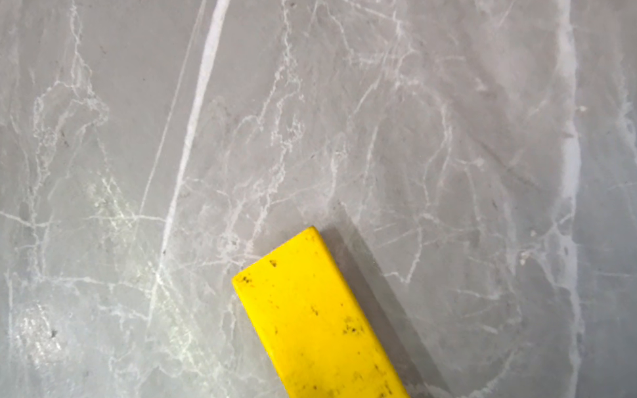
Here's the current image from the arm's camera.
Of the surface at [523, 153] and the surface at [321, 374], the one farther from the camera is the surface at [523, 153].
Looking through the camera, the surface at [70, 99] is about 17 cm away.
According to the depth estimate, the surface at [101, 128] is 16 cm from the camera.
